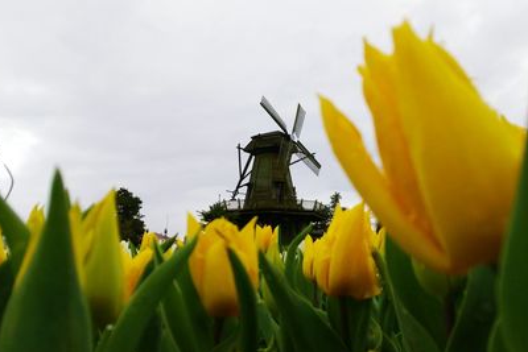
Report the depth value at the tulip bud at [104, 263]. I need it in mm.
344 mm
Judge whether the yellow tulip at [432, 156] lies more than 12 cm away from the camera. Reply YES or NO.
YES
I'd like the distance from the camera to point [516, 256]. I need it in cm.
23.9 cm
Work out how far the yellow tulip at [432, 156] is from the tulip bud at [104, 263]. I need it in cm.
14.6 cm
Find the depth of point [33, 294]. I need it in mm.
279 mm
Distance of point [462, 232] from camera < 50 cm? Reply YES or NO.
YES
